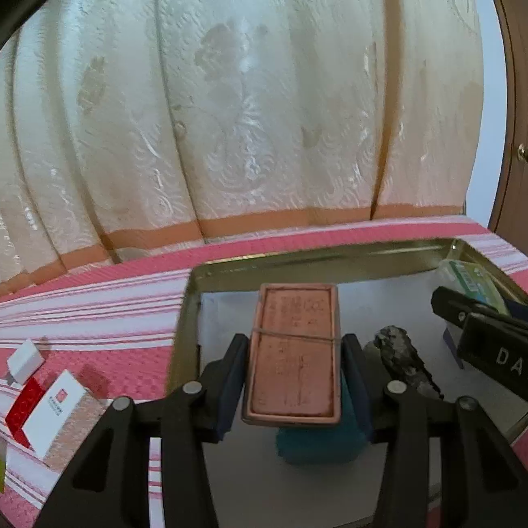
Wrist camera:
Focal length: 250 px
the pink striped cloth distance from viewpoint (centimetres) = 24
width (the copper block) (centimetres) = 4
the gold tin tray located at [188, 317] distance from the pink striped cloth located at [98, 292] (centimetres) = 19
